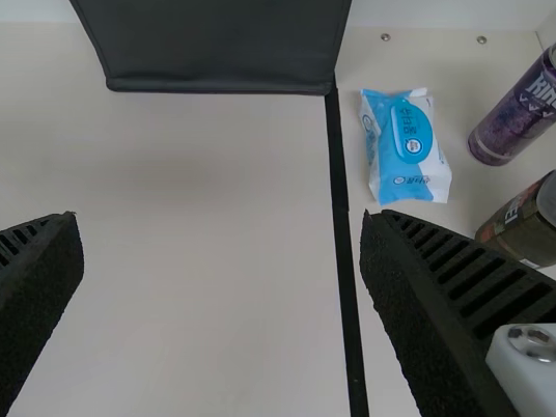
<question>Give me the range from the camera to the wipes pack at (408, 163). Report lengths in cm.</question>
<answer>Close to 43.9 centimetres.</answer>
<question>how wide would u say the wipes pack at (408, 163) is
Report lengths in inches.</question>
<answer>roughly 2.9 inches</answer>
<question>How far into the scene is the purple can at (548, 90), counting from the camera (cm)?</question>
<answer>38.0 centimetres from the camera.</answer>
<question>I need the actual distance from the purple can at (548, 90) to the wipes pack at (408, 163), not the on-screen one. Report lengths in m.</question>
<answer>About 0.141 metres, straight-line.</answer>
